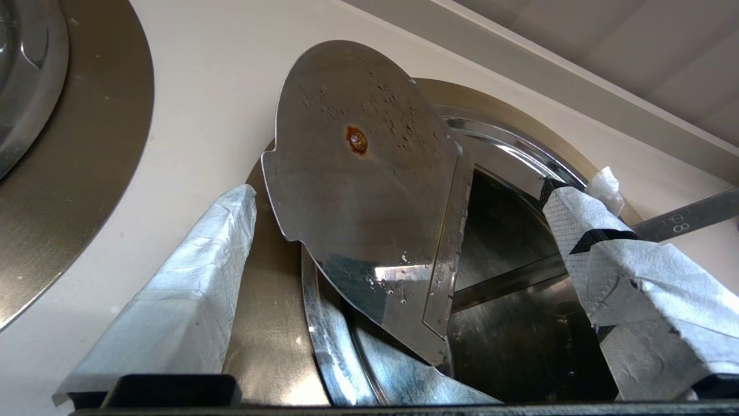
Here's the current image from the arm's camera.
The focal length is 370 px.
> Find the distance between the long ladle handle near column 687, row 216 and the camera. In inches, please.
8.0 inches
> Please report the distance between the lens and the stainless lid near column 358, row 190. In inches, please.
6.1 inches
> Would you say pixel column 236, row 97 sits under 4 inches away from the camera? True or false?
False
